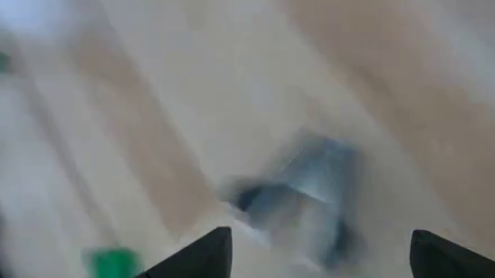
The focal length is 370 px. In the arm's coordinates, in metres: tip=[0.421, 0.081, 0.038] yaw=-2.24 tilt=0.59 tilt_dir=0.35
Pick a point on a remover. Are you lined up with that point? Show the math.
Remover: pixel (311, 185)
Where the gripper would land: (372, 219)
Error right in the picture: about -0.023 m
Error up in the picture: about 0.014 m
Picture right, in the arm's axes = (cos(yaw), sin(yaw)) = (cos(-2.24), sin(-2.24)) = (-0.620, -0.784)
Picture up, in the arm's axes = (-sin(yaw), cos(yaw)) = (0.784, -0.620)
Move = error right * picture right + error up * picture up = -0.023 * (-0.620, -0.784) + 0.014 * (0.784, -0.620) = (0.025, 0.009) m
Target = tip + move = (0.421, 0.081) + (0.025, 0.009) = (0.446, 0.090) m
Length of the move = sqrt(0.025^2 + 0.009^2) = 0.027 m
Lined up (within 0.02 m)? 0.027 >= 0.02, so no
